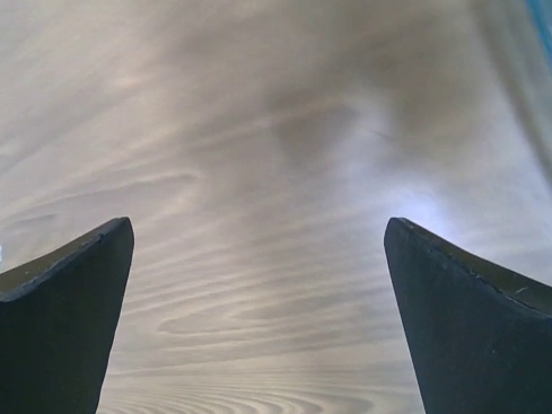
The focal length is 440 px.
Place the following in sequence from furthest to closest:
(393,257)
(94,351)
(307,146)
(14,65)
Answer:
1. (14,65)
2. (307,146)
3. (393,257)
4. (94,351)

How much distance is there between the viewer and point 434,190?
0.763 feet

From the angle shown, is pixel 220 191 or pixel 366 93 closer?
pixel 366 93

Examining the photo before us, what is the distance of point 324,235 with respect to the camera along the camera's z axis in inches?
10.28

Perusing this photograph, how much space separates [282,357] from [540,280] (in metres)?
0.16

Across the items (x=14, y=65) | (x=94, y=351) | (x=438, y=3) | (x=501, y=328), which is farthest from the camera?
(x=14, y=65)

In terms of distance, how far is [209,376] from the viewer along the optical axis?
0.32 m

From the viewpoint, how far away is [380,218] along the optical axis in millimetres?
246

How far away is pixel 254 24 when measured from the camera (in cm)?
24.0

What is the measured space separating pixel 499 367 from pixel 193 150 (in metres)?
0.23

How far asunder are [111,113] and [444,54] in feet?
0.69

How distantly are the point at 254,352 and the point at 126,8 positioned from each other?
24.3cm

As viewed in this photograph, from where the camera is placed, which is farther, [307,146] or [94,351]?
[307,146]

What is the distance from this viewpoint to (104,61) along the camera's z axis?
280 mm

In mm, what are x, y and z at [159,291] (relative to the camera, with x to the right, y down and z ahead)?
(-87, 61, 318)

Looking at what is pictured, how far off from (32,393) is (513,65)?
22.5 centimetres

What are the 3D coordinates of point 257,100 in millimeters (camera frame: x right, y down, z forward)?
(-11, -63, 252)

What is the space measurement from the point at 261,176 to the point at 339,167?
0.158ft

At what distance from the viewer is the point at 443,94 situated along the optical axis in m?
0.22

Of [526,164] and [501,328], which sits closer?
[501,328]

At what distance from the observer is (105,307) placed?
0.384ft

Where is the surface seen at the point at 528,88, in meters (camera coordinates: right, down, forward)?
(0.118, -0.056, 0.205)

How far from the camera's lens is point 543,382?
0.226 feet
